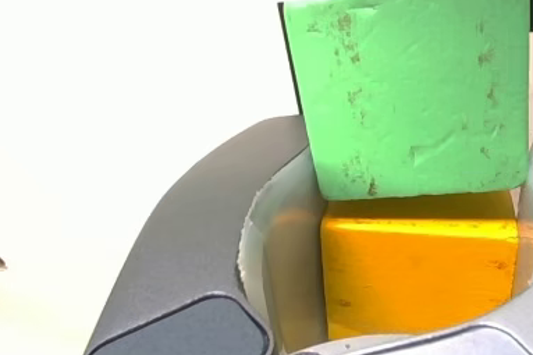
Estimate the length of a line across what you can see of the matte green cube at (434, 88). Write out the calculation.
Actual size ≈ 3.7 cm
Opposite edges: (304, 112), (527, 72)
Size in pixels = √((527 − 304)² + (112 − 72)²) = 227 px
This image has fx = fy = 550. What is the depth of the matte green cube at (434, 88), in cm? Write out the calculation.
Distance = focal length × actual size ÷ size in pixels = 550 × 3.7 ÷ 227 = 9.0 cm
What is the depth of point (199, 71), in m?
0.191
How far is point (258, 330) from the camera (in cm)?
6.9
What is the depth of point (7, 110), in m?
0.213
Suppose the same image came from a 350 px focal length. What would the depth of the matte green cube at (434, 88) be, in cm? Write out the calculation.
Distance = focal length × actual size ÷ size in pixels = 350 × 3.7 ÷ 227 = 5.7 cm
